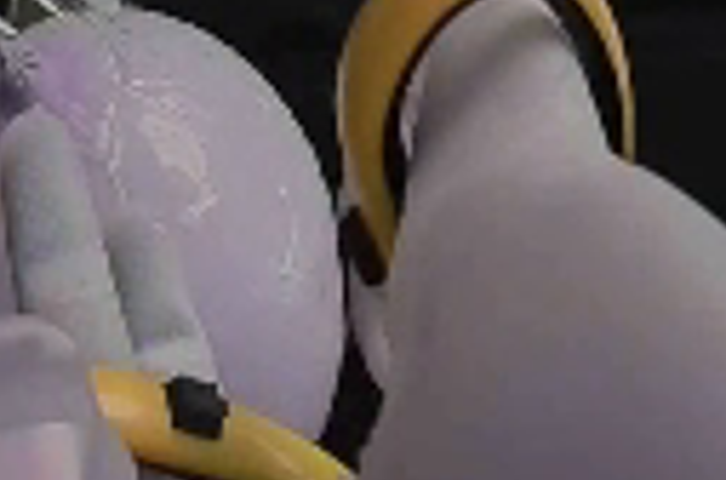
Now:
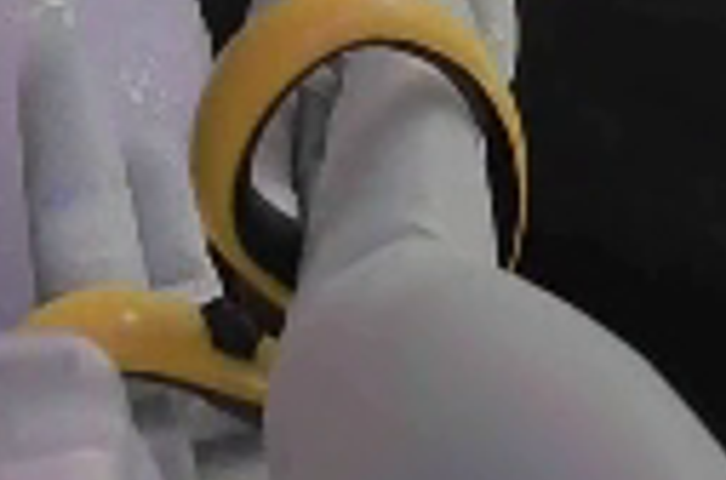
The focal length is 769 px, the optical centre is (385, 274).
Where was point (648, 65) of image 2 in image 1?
[712, 115]
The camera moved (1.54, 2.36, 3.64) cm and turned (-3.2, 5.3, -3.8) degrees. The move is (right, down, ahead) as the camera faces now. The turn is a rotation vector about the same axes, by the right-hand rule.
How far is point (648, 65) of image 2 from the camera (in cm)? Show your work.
Match in image 1: (712, 115)
Lens distortion: too large to triangulate
Depth by eye: about 107.7 cm
